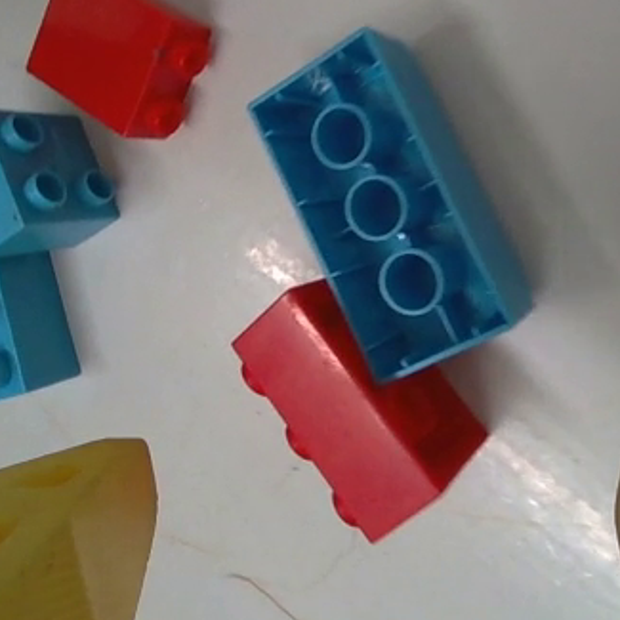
measured depth of the upturned blue brick at x=390, y=203 (cm): 14.9
fingertip distance (the red brick at x=361, y=411) (cm): 4.8
TCP line-up move for the upturned blue brick at x=390, y=203 (cm; positive means right and down): +0.1, -0.6
